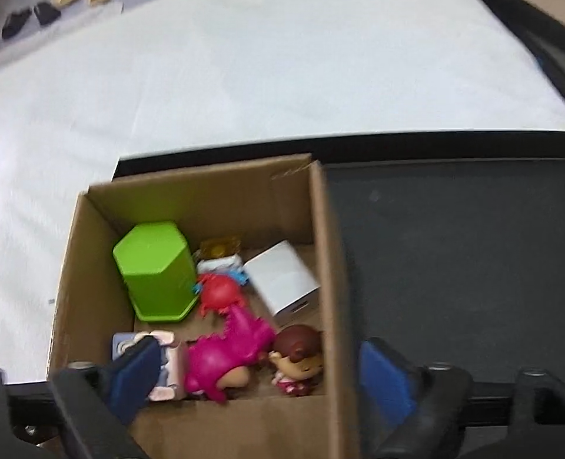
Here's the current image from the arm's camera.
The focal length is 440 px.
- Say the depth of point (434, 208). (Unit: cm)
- Approximately 31.0 cm.
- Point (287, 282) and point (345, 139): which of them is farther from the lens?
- Point (345, 139).
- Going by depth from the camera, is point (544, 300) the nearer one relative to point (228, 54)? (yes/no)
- Yes.
